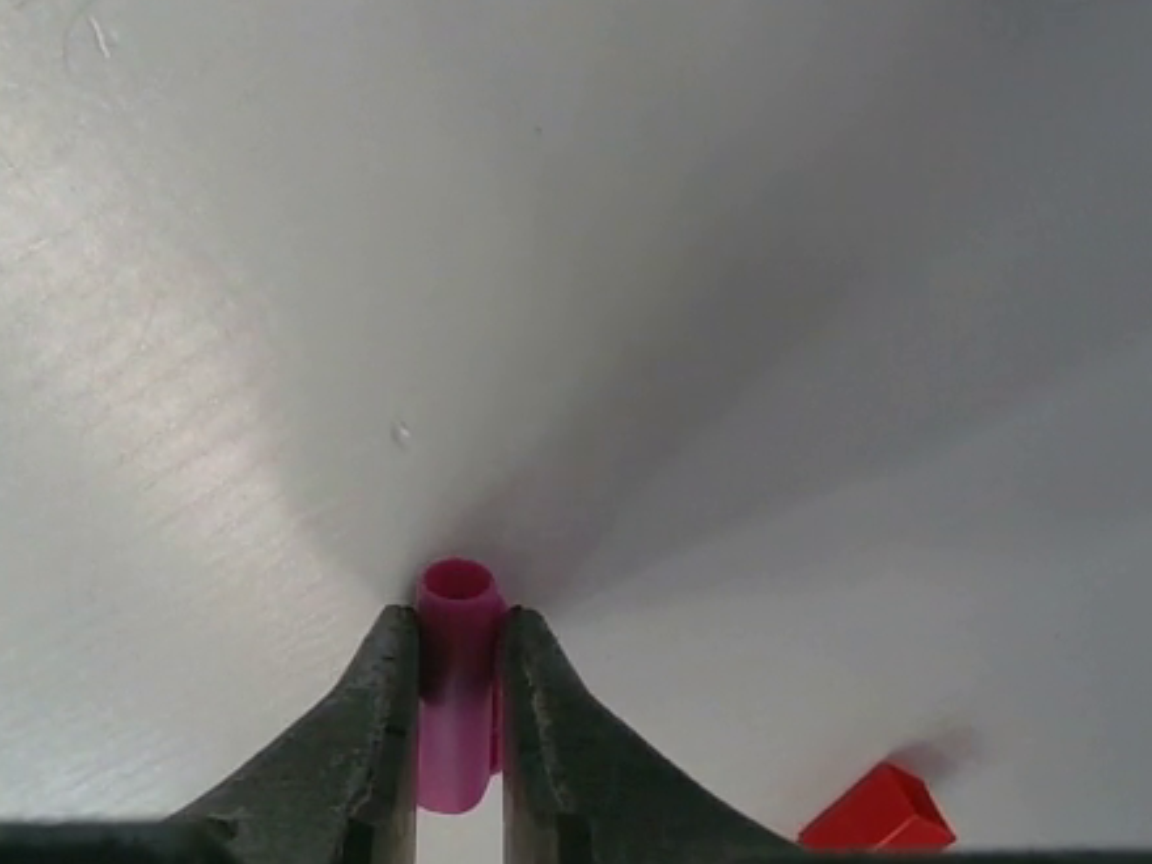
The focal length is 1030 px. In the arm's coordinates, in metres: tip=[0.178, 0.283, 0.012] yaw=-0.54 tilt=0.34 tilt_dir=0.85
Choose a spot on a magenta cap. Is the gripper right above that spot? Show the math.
Magenta cap: at (459, 606)
Where the gripper would land: (463, 623)
Error right in the picture ~ -0.002 m
Error up in the picture ~ 0.008 m
Picture right, in the arm's axes = (cos(yaw), sin(yaw)) = (cos(-0.54), sin(-0.54)) = (0.858, -0.514)
Picture up, in the arm's axes = (-sin(yaw), cos(yaw)) = (0.514, 0.858)
Move = error right * picture right + error up * picture up = -0.002 * (0.858, -0.514) + 0.008 * (0.514, 0.858) = (0.002, 0.008) m
Goal = tip + move = (0.178, 0.283) + (0.002, 0.008) = (0.180, 0.291) m
Distance to move = sqrt(0.002**2 + 0.008**2) = 0.008 m
Lined up (within 0.02 m)? 0.008 < 0.02, so yes
